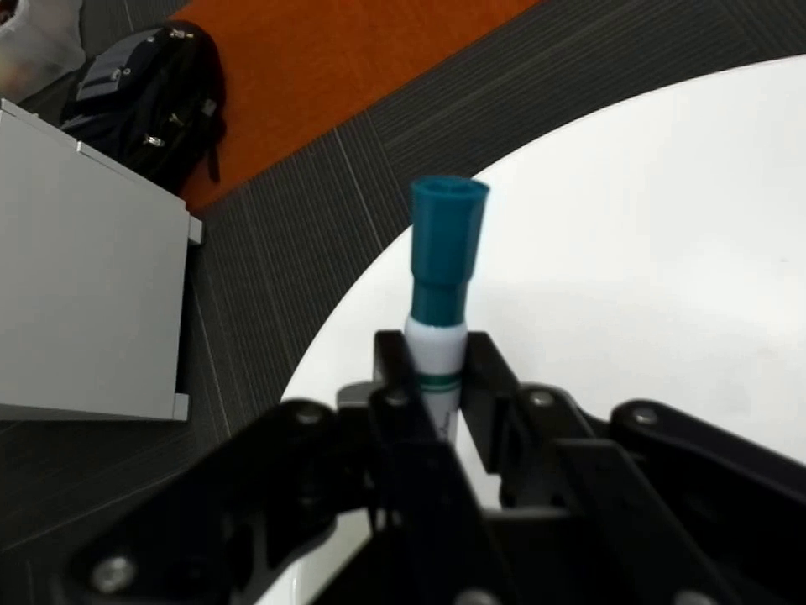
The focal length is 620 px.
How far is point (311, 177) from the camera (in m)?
1.275
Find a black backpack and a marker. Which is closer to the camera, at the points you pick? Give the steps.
Black backpack: pixel (143, 103), depth: about 130.9 cm
Marker: pixel (446, 196), depth: about 14.2 cm
Depths: 14.2 < 130.9
Closer to the camera: marker
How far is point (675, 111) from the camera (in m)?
0.325
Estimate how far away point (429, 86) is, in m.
1.202
